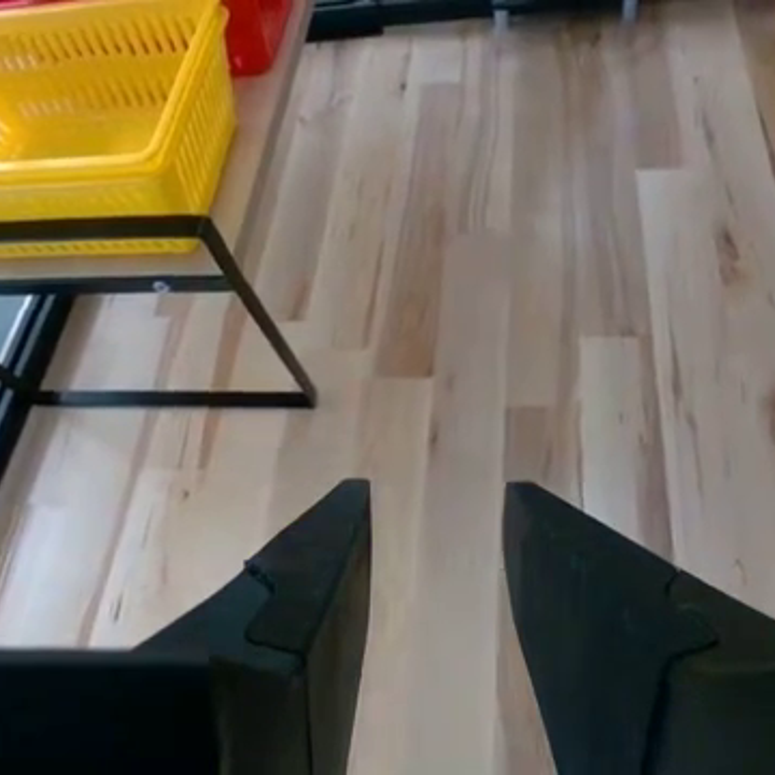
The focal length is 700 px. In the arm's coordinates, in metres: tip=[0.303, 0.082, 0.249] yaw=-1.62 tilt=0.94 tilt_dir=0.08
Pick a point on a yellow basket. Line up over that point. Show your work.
Yellow basket: at (48, 117)
Going straight down, the gripper lands at: (512, 734)
Error right in the picture ≈ -0.211 m
Error up in the picture ≈ 0.284 m
Picture right, in the arm's axes = (cos(yaw), sin(yaw)) = (cos(-1.62), sin(-1.62)) = (-0.049, -0.999)
Picture up, in the arm's axes = (-sin(yaw), cos(yaw)) = (0.999, -0.049)
Move = error right × picture right + error up × picture up = -0.211 × (-0.049, -0.999) + 0.284 × (0.999, -0.049) = (0.294, 0.197) m
Goal = tip + move = (0.303, 0.082) + (0.294, 0.197) = (0.597, 0.279) m
Distance to move = √(0.294² + 0.197²) = 0.354 m
Lined up to begin with (within 0.02 m)? 0.354 ≥ 0.02, so no
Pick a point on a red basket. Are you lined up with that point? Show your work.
Red basket: at (255, 41)
Going straight down, the gripper lands at: (512, 734)
Error right in the picture ≈ -0.097 m
Error up in the picture ≈ 0.316 m
Picture right, in the arm's axes = (cos(yaw), sin(yaw)) = (cos(-1.62), sin(-1.62)) = (-0.049, -0.999)
Picture up, in the arm's axes = (-sin(yaw), cos(yaw)) = (0.999, -0.049)
Move = error right × picture right + error up × picture up = -0.097 × (-0.049, -0.999) + 0.316 × (0.999, -0.049) = (0.320, 0.081) m
Goal = tip + move = (0.303, 0.082) + (0.320, 0.081) = (0.623, 0.163) m
Distance to move = √(0.320² + 0.081²) = 0.330 m
Lined up (within 0.02 m)? 0.330 ≥ 0.02, so no
